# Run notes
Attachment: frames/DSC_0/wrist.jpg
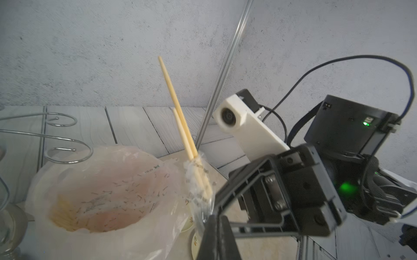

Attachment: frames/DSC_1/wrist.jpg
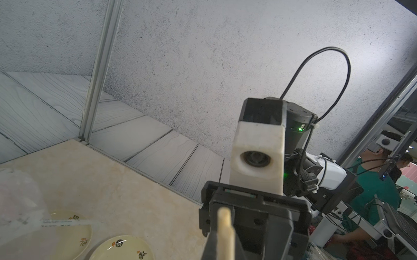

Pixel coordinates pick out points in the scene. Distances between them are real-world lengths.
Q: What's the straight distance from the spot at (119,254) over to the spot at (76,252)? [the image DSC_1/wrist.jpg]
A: About 9.1 cm, straight-line.
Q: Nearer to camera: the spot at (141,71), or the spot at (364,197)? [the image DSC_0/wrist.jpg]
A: The spot at (364,197) is closer to the camera.
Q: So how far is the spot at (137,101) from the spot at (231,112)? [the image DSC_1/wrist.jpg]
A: About 39.1 cm.
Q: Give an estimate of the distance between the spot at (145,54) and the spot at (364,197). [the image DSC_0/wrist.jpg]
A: Somewhere around 55.2 cm.
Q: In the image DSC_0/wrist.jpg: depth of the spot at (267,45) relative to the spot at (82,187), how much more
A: About 35.6 cm further away.
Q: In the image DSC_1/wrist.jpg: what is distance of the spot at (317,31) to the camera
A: The spot at (317,31) sits about 56.7 cm away.
